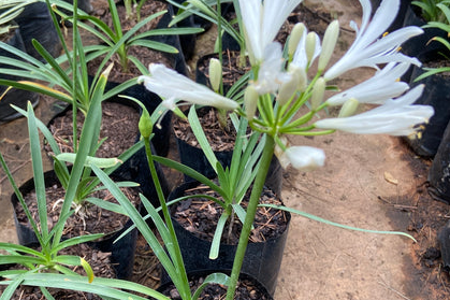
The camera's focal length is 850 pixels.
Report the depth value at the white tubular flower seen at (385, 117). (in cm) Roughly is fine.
43
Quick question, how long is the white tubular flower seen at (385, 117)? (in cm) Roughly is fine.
6
